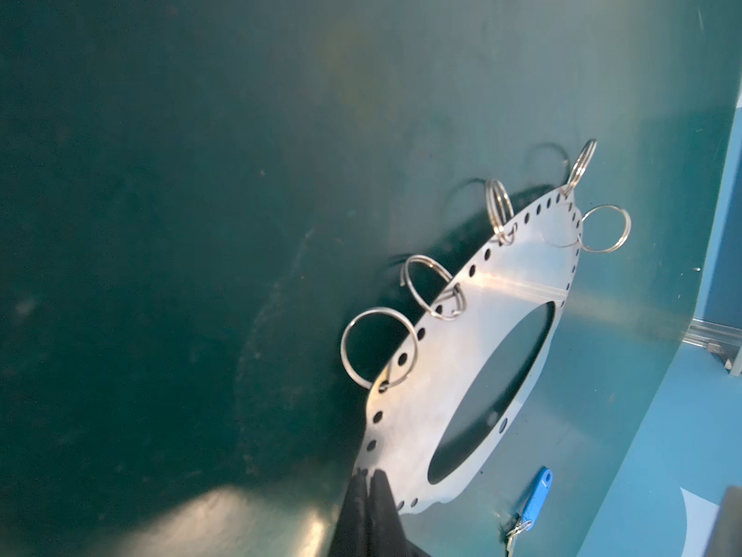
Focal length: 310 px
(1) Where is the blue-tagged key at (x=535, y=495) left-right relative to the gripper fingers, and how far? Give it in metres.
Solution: right 0.137 m
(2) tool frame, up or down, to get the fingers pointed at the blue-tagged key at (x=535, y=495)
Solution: down
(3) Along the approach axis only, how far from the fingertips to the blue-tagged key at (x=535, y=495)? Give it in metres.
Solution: 0.097 m
